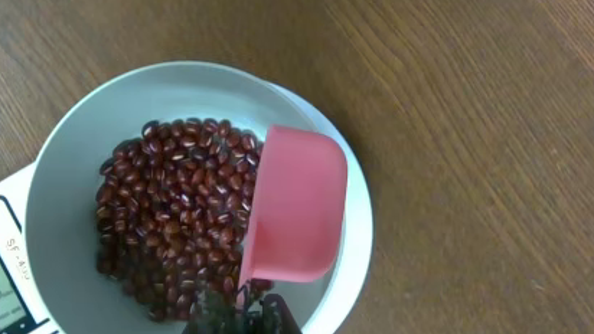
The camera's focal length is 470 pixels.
For point (114, 134) versus point (454, 219), closer to the camera is point (114, 134).
For point (261, 130) versus point (418, 28), closer to the camera is point (261, 130).
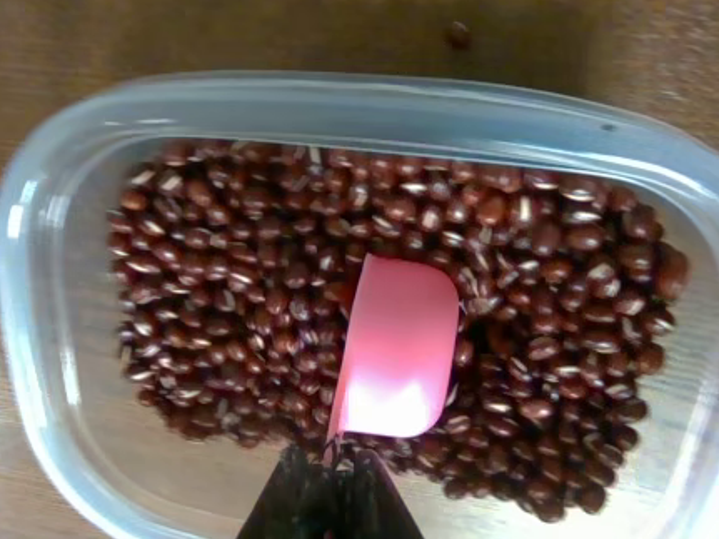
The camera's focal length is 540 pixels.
For point (566, 356) versus point (10, 244), closer to the camera is point (10, 244).
For point (189, 40) versus the spoon at (396, 371), closer to the camera is the spoon at (396, 371).
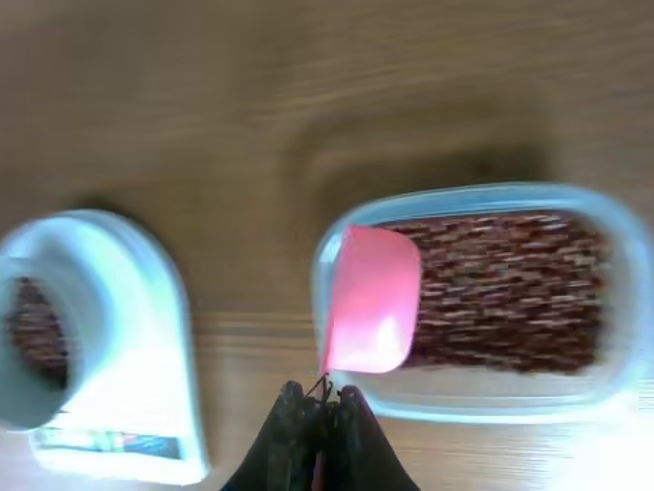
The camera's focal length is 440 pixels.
For point (382, 60) versus point (600, 247), closer to the camera is point (600, 247).
For point (563, 434) versus point (113, 209), closer to the camera is point (563, 434).
